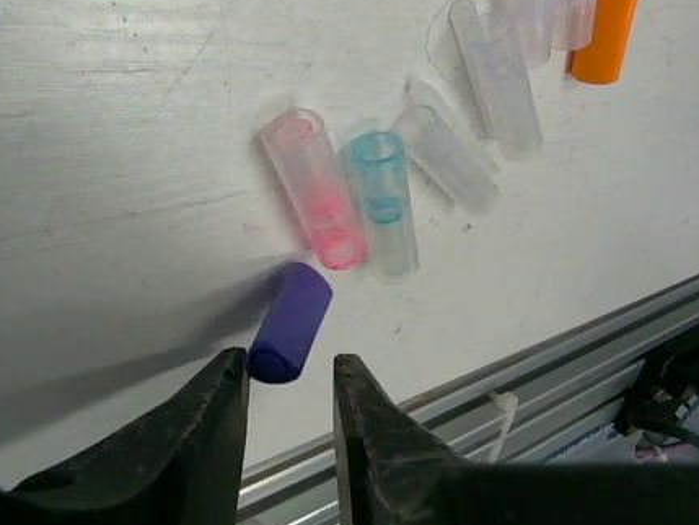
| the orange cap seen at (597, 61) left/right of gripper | right |
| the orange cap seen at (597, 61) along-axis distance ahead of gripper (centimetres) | 7.4 |
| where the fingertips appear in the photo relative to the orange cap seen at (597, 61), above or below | below |
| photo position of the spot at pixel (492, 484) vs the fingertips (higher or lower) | lower |
